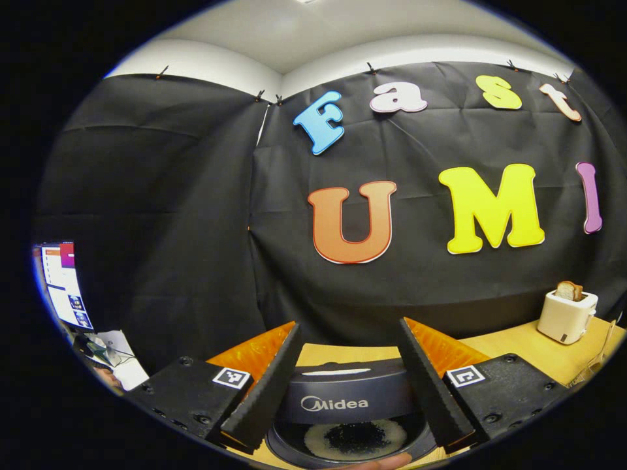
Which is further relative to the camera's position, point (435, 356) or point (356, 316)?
point (356, 316)

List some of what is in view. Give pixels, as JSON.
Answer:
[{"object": "toaster", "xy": [567, 316]}, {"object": "raised dark lid", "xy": [348, 398]}]

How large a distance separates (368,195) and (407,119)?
34.8 cm

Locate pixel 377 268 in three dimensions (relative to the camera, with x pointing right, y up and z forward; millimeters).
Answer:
(188, -114, 583)

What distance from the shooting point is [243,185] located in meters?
0.842

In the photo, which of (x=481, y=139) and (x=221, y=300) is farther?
(x=221, y=300)

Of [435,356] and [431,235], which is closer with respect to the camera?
[435,356]

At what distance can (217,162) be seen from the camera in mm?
749

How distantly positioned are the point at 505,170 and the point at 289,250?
773mm

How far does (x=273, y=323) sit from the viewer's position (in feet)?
2.555

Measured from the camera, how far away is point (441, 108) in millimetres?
482

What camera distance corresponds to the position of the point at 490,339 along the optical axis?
382 mm

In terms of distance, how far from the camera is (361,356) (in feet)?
1.776

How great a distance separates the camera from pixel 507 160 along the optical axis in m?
0.367

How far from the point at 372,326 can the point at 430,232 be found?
38.7 cm

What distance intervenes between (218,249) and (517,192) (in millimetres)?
1031

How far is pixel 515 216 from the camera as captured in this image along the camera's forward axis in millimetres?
364

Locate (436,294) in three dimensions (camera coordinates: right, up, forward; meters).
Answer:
(0.342, -0.195, 0.488)
